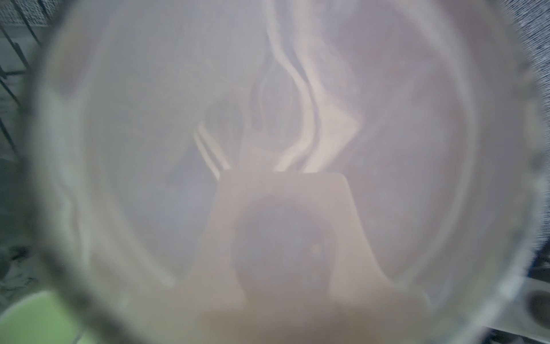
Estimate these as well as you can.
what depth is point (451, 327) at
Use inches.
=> Approx. 4 in.
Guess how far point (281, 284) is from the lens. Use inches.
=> Approx. 5 in.
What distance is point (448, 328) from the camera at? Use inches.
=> Approx. 4 in.
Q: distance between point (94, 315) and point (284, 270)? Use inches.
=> Approx. 4 in.
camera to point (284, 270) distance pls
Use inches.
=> Approx. 4 in.
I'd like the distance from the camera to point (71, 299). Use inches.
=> Approx. 4 in.
